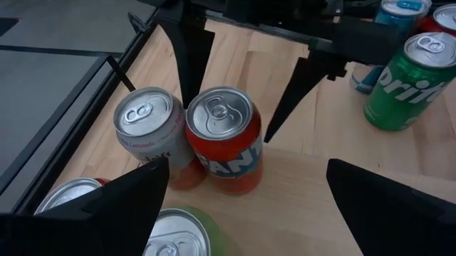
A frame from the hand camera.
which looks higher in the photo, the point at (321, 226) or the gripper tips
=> the gripper tips
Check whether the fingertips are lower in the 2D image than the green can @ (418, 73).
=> yes
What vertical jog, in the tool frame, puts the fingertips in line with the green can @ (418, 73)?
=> 2.9 centimetres up
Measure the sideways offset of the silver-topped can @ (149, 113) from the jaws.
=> 7.8 centimetres left
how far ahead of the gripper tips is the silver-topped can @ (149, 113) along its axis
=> approximately 9.2 centimetres
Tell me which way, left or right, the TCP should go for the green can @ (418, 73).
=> right
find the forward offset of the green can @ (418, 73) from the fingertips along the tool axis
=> approximately 15.4 centimetres
